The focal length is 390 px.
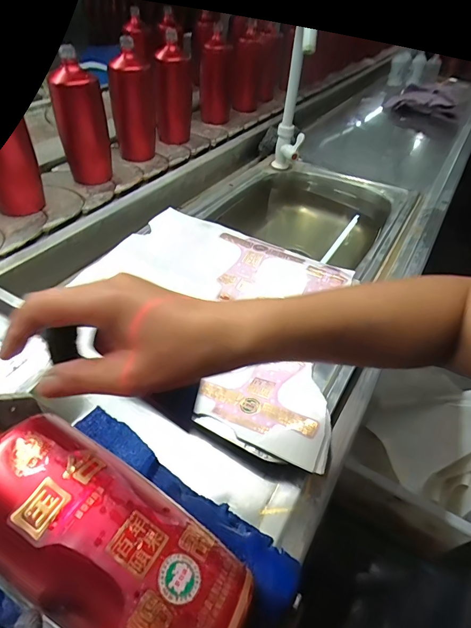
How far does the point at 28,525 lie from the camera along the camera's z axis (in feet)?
0.656

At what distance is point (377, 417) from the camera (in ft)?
2.714

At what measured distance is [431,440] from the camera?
83.4 centimetres

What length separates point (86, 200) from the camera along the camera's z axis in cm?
68.7

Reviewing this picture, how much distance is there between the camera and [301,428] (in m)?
0.362

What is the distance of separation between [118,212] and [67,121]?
0.197m

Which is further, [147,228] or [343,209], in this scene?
[343,209]

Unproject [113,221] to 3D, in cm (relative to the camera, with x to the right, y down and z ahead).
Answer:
(-20.4, -15.4, 64.5)

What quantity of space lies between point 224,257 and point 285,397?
256mm

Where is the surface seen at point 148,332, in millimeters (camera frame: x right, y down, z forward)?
(-50, 11, 220)

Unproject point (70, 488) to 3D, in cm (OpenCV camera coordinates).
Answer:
(-9.1, 9.6, 21.3)

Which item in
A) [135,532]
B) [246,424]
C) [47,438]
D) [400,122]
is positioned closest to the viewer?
[135,532]

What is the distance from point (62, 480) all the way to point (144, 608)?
0.078 m

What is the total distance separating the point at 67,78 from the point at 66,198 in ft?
0.630

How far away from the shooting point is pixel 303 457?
34.2 cm

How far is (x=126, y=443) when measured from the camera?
37.1 cm

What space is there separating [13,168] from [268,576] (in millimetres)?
646

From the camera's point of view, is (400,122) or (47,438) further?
(400,122)

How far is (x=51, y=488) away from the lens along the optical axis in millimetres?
210

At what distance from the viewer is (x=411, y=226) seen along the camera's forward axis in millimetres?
733

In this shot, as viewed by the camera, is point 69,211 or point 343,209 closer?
point 69,211

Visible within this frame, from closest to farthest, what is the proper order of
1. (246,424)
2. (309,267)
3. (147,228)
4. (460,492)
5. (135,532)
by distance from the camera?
(135,532) → (246,424) → (309,267) → (147,228) → (460,492)

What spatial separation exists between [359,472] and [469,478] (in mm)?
291
